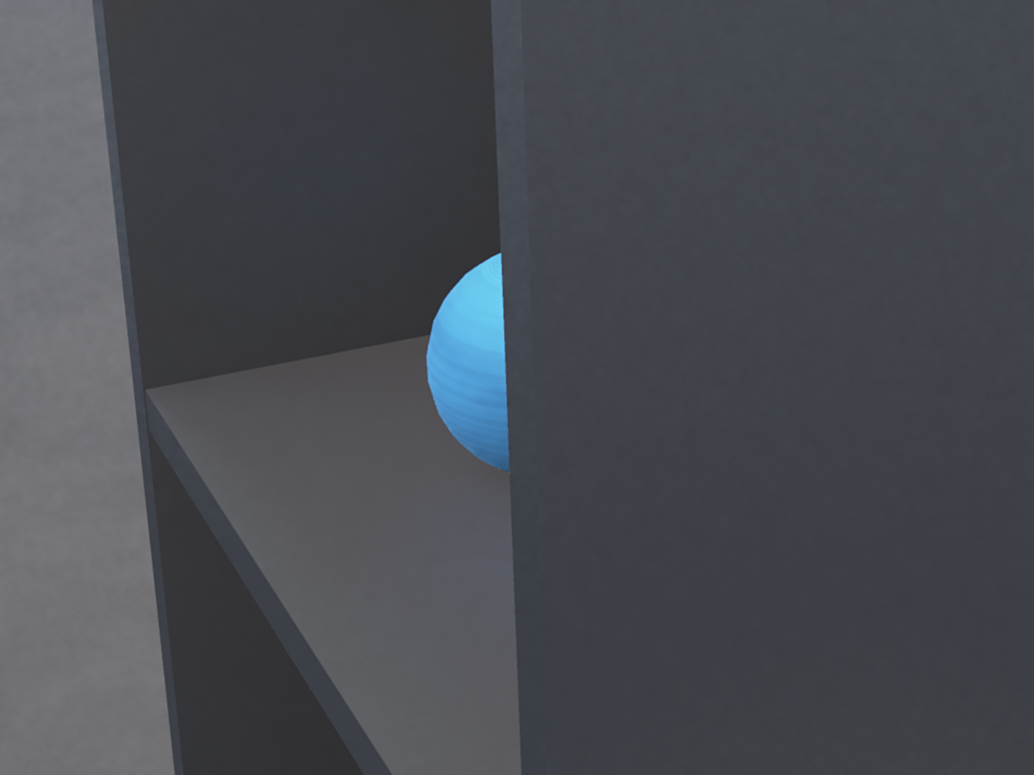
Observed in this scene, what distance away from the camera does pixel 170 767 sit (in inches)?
38.18

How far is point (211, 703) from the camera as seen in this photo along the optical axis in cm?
74.4

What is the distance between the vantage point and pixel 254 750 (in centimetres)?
75.6

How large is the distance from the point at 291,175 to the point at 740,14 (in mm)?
312

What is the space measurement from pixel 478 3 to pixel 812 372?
0.956 ft

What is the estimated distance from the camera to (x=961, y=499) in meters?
0.443

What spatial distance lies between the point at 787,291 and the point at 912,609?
0.068 meters

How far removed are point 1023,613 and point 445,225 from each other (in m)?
0.287

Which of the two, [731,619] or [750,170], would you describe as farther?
[731,619]

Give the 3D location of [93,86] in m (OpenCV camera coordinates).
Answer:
(-0.268, -0.190, 1.672)

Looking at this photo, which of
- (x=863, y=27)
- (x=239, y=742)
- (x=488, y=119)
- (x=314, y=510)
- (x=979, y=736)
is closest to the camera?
(x=863, y=27)

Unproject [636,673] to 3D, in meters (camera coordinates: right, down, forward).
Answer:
(0.020, 0.047, 0.432)

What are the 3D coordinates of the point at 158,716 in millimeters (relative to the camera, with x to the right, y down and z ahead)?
(-136, 125, 1002)

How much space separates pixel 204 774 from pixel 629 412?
0.373m

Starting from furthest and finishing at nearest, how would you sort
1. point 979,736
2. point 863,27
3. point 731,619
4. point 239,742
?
point 239,742 > point 979,736 > point 731,619 > point 863,27

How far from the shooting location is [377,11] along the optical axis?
26.78 inches

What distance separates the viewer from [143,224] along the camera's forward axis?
67.9 cm

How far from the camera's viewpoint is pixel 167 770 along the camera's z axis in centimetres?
96.8

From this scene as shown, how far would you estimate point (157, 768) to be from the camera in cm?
97.0

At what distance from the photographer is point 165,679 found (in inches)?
29.43

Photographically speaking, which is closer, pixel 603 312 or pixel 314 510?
pixel 603 312

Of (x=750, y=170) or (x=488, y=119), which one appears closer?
(x=750, y=170)
